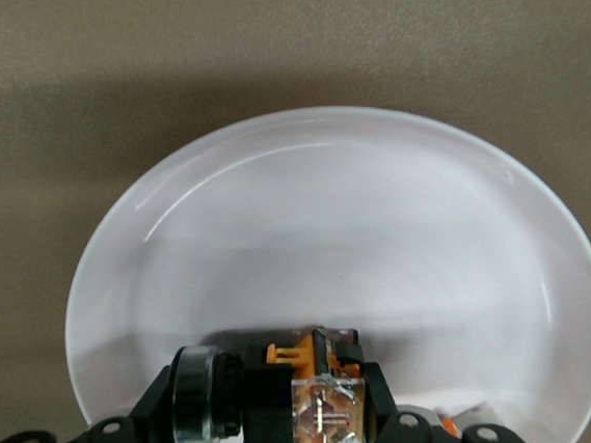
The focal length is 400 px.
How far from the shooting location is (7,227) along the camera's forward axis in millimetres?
144

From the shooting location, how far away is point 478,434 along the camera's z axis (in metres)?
0.101

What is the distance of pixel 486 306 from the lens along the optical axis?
14.4 cm

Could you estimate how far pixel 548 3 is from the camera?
0.116 metres

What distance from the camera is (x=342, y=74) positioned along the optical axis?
0.406 ft

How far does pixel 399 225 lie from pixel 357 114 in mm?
41

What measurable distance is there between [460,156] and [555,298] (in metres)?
0.062

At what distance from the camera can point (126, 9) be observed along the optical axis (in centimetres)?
12.0

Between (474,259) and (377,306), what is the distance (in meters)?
0.037

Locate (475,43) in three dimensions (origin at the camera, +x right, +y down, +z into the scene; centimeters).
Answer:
(5.3, -5.3, 12.0)

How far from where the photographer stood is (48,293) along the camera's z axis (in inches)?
5.98

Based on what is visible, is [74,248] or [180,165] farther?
[74,248]

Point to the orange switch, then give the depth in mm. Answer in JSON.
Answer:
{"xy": [295, 392], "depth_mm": 126}

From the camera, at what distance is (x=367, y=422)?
0.426 feet

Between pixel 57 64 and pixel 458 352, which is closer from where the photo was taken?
pixel 57 64

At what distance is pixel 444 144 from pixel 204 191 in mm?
76

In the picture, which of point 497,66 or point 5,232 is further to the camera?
point 5,232

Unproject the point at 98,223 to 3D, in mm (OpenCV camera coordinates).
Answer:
(-70, 1, 142)
